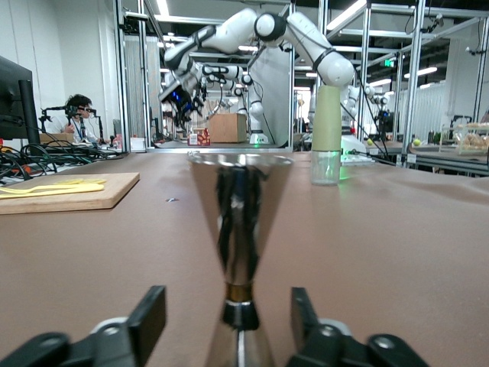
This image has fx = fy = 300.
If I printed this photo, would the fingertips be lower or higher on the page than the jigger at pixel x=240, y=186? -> lower
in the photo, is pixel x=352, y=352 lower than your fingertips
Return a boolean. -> true
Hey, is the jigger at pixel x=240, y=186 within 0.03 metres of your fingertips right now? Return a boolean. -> false
